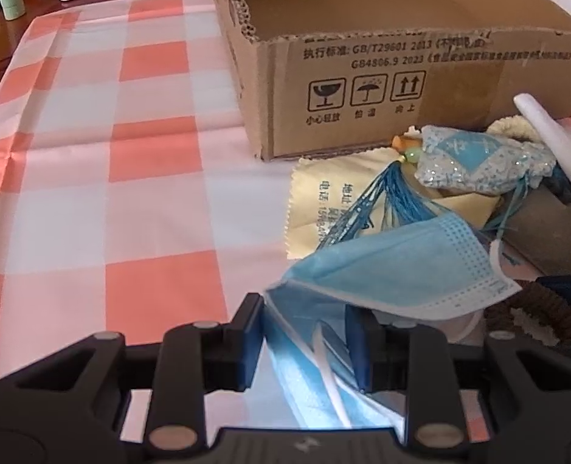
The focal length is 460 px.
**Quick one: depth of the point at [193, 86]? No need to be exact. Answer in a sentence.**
The point at [193, 86] appears at a camera distance of 31 cm.

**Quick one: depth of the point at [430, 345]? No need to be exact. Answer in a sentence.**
The point at [430, 345] appears at a camera distance of 9 cm.

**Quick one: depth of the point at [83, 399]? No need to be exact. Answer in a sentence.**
The point at [83, 399] appears at a camera distance of 7 cm.

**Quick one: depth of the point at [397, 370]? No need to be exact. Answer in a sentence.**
The point at [397, 370] appears at a camera distance of 10 cm.

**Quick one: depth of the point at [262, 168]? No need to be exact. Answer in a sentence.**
The point at [262, 168] appears at a camera distance of 26 cm.

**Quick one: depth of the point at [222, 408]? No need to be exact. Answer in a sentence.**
The point at [222, 408] appears at a camera distance of 17 cm.

